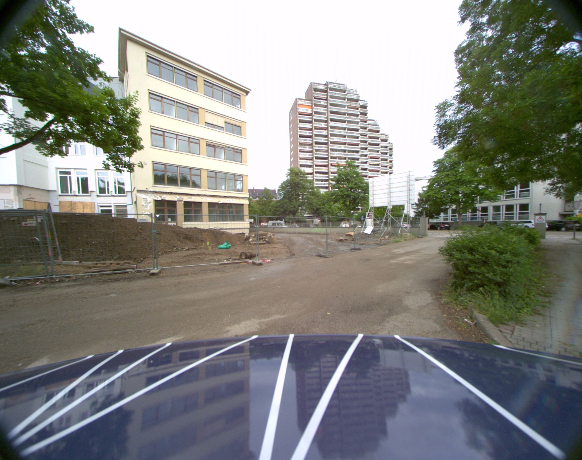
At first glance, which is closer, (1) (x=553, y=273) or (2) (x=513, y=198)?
(1) (x=553, y=273)

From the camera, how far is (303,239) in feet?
67.4

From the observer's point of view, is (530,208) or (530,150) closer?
(530,150)

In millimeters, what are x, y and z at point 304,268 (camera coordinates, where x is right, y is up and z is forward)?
(446, -1302, 7448)

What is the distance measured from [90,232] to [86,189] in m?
29.0

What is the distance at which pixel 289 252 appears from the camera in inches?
523

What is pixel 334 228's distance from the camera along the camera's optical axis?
96.7ft

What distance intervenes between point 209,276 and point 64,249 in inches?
286

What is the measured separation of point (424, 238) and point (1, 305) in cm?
2165

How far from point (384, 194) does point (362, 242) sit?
36.0ft

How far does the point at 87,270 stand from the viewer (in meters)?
7.41

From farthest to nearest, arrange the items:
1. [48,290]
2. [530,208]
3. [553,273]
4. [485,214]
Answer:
[485,214] > [530,208] > [48,290] > [553,273]

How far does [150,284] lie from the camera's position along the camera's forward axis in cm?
614

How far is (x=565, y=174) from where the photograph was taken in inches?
389

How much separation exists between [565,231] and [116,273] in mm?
39195

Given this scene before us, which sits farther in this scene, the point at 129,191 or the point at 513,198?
the point at 513,198

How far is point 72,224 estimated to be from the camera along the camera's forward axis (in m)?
10.0

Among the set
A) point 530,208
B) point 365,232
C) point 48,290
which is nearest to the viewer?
point 48,290

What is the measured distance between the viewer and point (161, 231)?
13962 mm

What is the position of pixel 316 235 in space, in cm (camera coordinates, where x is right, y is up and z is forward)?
(305, -41, 2506)

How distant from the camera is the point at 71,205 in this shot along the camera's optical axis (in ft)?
81.4

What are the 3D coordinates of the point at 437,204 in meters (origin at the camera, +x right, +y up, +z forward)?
(26.37, 5.04, 37.14)

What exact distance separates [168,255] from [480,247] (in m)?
12.6
